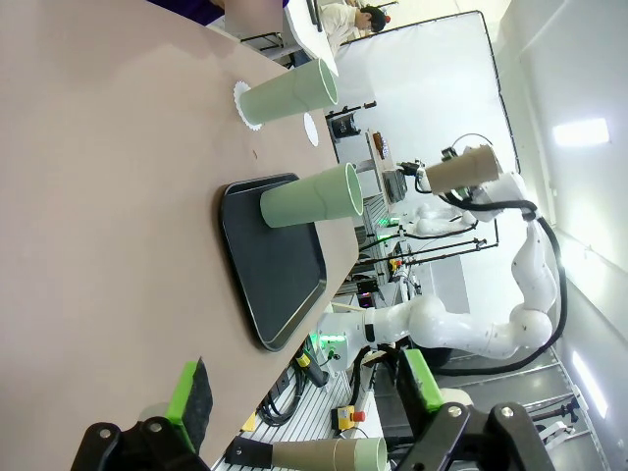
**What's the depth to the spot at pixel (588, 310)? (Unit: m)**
2.86 m

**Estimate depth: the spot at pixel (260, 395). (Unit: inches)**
19 in

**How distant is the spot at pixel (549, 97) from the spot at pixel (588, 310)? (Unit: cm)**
223 cm

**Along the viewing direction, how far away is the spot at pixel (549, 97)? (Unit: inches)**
112 in

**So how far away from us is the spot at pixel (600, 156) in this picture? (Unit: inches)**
89 in

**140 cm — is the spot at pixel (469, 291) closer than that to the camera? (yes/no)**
no

